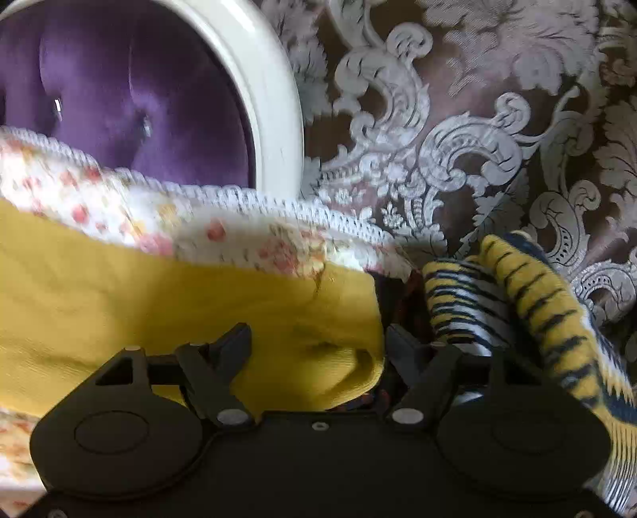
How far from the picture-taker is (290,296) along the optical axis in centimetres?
17.9

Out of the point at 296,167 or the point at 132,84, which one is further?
the point at 296,167

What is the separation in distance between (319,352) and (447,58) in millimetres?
205

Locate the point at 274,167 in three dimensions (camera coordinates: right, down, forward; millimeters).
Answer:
(-37, -73, 221)

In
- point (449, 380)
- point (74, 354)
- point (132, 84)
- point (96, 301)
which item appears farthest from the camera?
point (132, 84)

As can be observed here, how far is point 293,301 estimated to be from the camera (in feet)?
0.580

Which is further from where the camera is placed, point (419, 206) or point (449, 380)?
point (419, 206)

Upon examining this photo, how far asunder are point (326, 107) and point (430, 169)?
95 mm

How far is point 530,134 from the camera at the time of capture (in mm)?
167

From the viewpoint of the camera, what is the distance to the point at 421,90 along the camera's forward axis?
0.176m

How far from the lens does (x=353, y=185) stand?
9.62 inches

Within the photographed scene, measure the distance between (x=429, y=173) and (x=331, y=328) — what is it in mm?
147

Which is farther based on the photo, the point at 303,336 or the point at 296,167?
the point at 296,167

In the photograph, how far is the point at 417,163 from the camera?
0.711 feet

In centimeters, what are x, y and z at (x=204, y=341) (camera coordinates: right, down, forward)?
(-5.9, 4.0, 13.8)

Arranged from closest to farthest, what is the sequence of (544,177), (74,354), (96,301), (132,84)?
(74,354)
(96,301)
(132,84)
(544,177)

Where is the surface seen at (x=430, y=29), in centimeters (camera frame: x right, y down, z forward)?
(7.3, -15.6, 14.4)

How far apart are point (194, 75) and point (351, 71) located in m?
0.114

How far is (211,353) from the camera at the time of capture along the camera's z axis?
9.8cm

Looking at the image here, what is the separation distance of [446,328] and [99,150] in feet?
0.842

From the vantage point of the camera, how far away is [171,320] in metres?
0.138

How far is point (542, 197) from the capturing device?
198 mm

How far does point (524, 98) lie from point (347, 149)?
145mm
